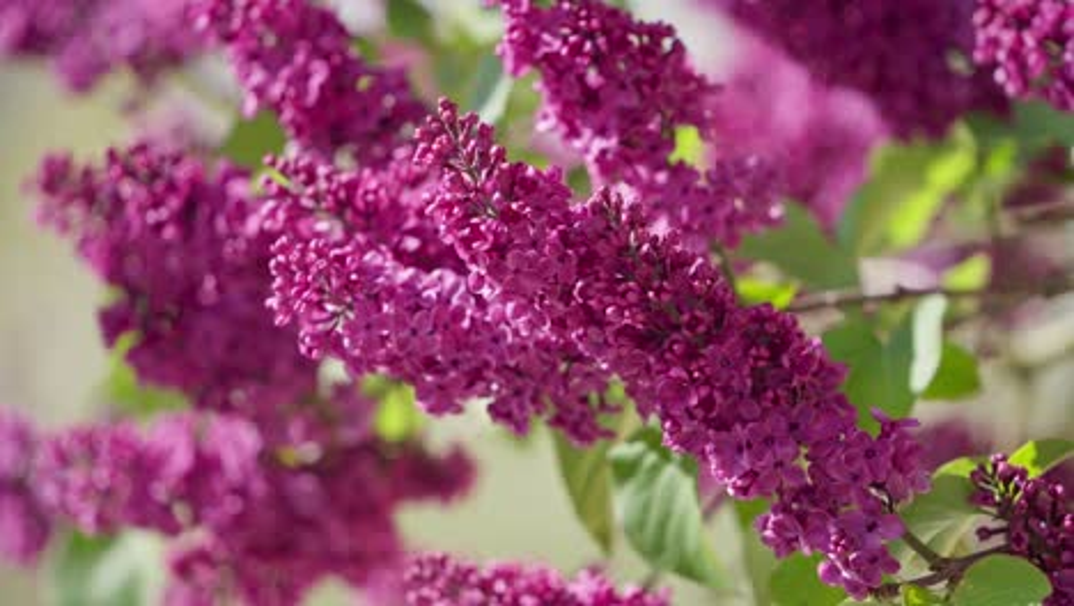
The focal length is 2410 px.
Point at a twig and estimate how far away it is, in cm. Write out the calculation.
Pixel: (942, 572)
Edges: (873, 593), (1006, 547)
Apparent size = sqrt((1006 - 873)^2 + (593 - 547)^2) = 141 px
Physical size: about 3.9 cm
Distance from the camera = focal length * physical size / apparent size = 2410 * 3.9 / 141 = 66.7 cm
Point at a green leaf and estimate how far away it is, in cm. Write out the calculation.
Pixel: (662, 508)
Edges: (629, 441), (701, 581)
Apparent size = sqrt((701 - 629)^2 + (581 - 441)^2) = 157 px
Physical size: about 5.3 cm
Distance from the camera = focal length * physical size / apparent size = 2410 * 5.3 / 157 = 81.4 cm
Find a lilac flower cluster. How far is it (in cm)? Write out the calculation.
Pixel: (678, 350)
Edges: (421, 129), (898, 533)
Apparent size = sqrt((898 - 421)^2 + (533 - 129)^2) = 625 px
Physical size: about 17.1 cm
Distance from the camera = focal length * physical size / apparent size = 2410 * 17.1 / 625 = 65.9 cm
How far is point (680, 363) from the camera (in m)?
0.66
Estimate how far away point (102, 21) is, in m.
1.11
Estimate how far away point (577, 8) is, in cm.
74.7
